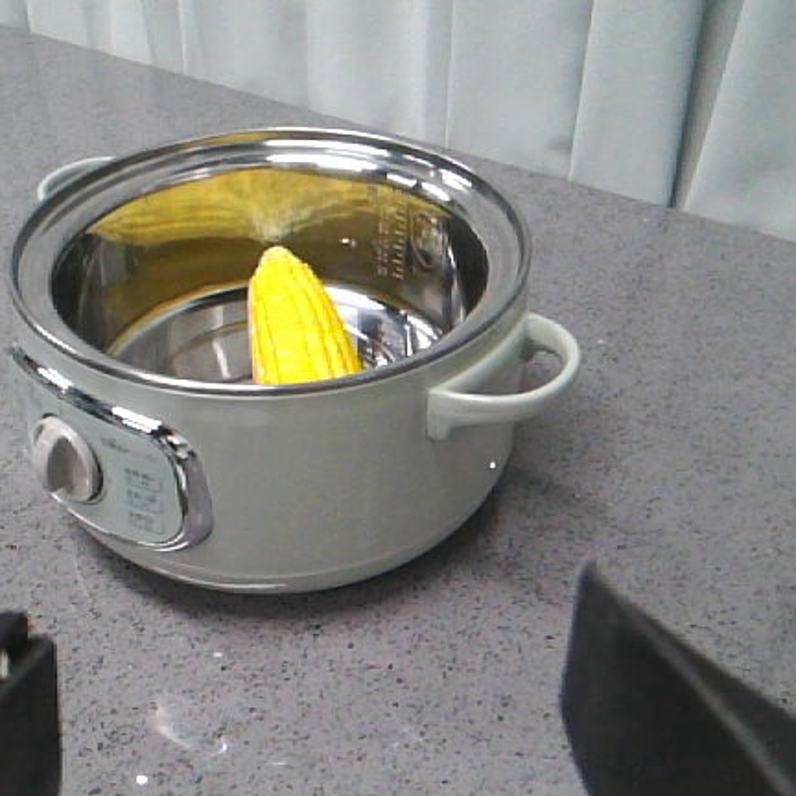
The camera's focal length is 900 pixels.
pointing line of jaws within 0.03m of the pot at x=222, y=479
No.

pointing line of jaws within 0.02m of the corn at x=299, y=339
No.

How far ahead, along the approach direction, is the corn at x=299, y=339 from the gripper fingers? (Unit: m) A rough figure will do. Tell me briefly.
Close to 0.31m.

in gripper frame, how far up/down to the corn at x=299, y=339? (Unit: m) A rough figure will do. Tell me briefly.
Shift 0.04m down.

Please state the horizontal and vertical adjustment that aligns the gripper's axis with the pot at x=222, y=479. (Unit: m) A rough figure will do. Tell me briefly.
It's 0.03m left and 0.08m down.

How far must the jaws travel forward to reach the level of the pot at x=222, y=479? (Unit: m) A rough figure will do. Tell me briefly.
Approx. 0.23m.

